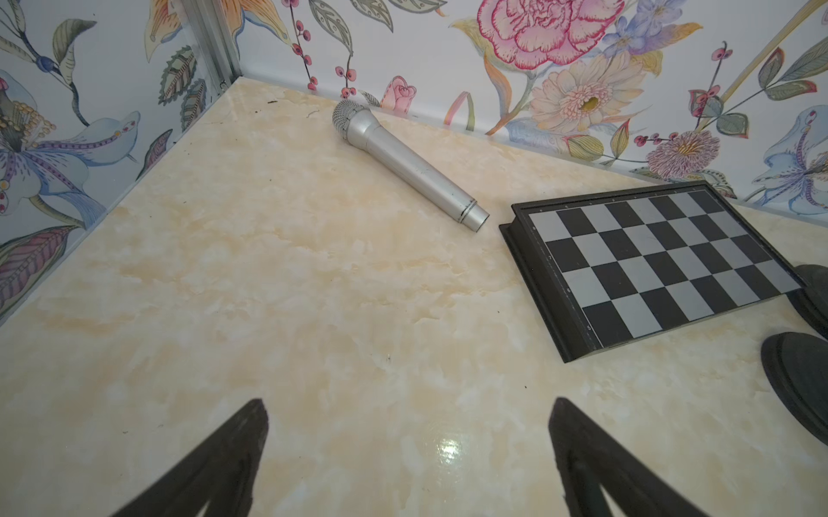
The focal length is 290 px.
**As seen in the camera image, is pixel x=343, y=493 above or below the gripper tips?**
below

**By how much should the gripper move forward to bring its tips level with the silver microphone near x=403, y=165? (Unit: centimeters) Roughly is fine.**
28

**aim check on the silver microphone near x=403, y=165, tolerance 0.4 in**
no

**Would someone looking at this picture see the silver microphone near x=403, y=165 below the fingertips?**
no

